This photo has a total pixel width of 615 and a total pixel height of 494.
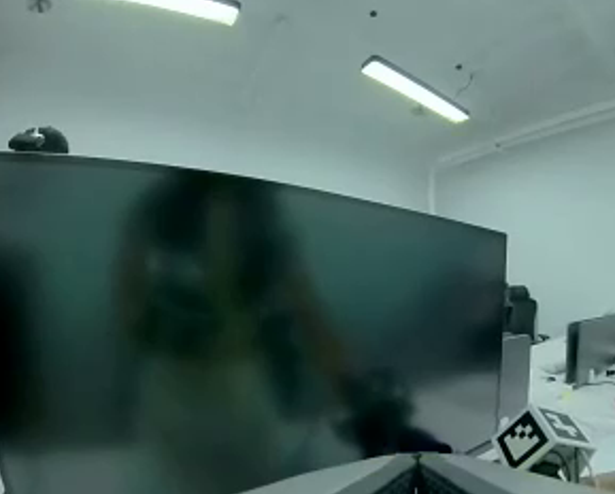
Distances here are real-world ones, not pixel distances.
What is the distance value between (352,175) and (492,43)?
2029 millimetres

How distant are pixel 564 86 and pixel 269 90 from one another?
315.6cm

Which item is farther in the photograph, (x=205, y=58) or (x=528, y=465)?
(x=205, y=58)

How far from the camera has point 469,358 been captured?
15.28 inches

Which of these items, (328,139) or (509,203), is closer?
(509,203)

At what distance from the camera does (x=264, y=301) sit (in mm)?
290

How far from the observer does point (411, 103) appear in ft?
11.615

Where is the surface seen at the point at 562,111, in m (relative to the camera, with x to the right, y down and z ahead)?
(2.488, -1.540, 2.568)

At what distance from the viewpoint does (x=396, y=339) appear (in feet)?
1.119

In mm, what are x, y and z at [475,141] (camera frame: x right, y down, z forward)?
(1942, -1353, 3503)

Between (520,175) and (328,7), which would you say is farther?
(520,175)

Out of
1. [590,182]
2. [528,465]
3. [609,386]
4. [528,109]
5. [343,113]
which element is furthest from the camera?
[343,113]

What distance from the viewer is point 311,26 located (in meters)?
2.698

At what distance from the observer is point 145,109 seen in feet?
10.157

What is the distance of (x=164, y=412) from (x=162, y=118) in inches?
136.21

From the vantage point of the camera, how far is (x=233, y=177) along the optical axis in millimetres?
291

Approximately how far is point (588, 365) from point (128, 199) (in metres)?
1.351

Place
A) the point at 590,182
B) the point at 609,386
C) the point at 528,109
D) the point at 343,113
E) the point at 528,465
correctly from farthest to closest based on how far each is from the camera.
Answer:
the point at 343,113 > the point at 528,109 > the point at 590,182 > the point at 609,386 > the point at 528,465

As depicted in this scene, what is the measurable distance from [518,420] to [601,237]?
3.150m

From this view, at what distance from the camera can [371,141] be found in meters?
3.922

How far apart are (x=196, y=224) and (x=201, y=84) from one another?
354.2 centimetres

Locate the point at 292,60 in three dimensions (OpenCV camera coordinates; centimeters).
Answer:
(-21.9, -180.7, 309.0)

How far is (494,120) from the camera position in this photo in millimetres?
3338
